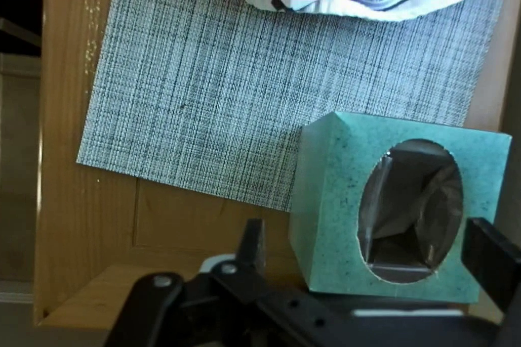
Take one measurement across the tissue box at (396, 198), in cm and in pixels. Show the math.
Actual span ≈ 10.5 cm
Edge pixels: (383, 295), (407, 121)
Span in the image = √((407 - 383)² + (295 - 121)²) = 176 px
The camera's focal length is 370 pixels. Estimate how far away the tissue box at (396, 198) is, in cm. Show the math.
Distance from the camera = focal length · actual span / span in the image = 370 · 10.5 / 176 = 22.1 cm
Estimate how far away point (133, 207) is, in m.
0.33
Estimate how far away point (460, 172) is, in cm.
22.1
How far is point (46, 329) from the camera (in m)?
0.34
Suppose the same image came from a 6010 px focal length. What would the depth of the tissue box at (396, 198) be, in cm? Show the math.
Distance from the camera = focal length · actual span / span in the image = 6010 · 10.5 / 176 = 358.6 cm
